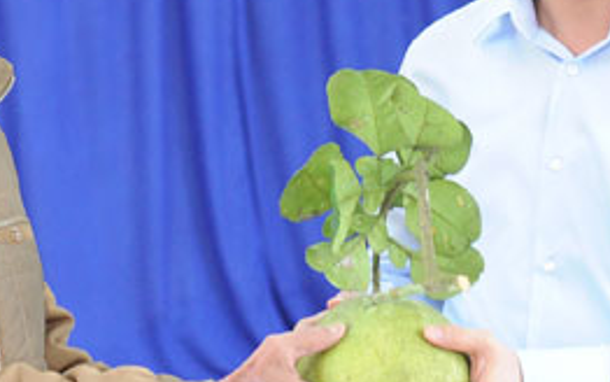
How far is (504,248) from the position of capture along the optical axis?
1.72m

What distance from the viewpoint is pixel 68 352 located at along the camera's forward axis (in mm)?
1784

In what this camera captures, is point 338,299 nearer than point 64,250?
Yes

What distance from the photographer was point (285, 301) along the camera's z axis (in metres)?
5.74

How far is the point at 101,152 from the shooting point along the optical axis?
5612 mm

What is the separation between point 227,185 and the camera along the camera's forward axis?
5669mm

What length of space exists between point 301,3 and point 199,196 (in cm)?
69

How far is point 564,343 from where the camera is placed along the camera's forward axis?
5.51 ft

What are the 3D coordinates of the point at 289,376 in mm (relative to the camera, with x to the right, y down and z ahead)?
(-13, 156, 1555)

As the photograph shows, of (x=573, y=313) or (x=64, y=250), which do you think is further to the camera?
(x=64, y=250)

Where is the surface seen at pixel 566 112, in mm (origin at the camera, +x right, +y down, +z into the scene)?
(244, -73, 1715)

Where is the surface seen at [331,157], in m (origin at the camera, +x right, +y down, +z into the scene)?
(0.02, -0.03, 1.55)

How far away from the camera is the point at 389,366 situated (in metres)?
1.46

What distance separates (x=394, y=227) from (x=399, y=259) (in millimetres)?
162

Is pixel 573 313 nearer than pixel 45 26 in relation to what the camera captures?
Yes

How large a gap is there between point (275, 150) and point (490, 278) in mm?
4026

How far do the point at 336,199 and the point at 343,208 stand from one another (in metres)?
0.01

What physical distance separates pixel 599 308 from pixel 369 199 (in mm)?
269

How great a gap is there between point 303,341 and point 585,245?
0.30 metres

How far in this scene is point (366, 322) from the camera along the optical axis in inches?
58.6

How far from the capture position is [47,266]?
5.59 meters
